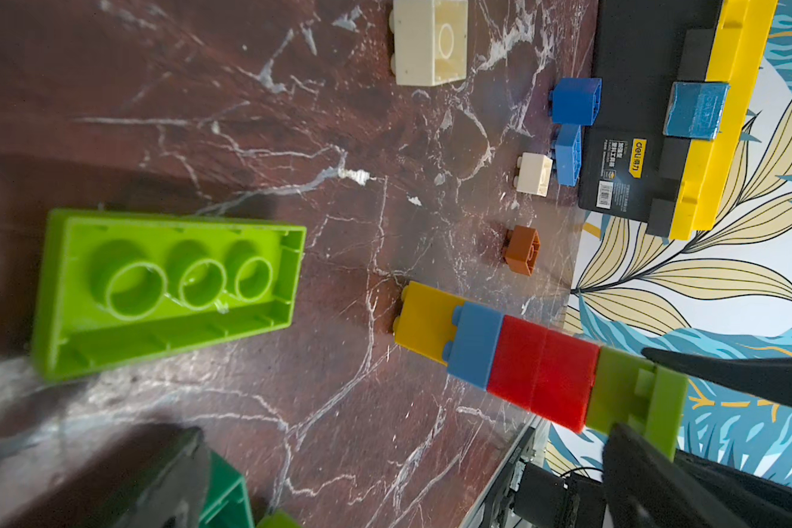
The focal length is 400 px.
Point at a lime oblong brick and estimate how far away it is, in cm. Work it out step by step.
Pixel: (169, 284)
Edge pixels: (37, 294), (293, 310)
Span in pixels = sqrt((293 - 37)^2 + (310 - 294)^2) = 256 px
Physical span ≈ 6.5 cm
Distance = focal length * physical span / span in pixels = 400 * 6.5 / 256 = 10.2 cm
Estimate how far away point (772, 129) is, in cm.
65.9
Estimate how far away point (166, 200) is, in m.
0.107
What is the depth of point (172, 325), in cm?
10.4
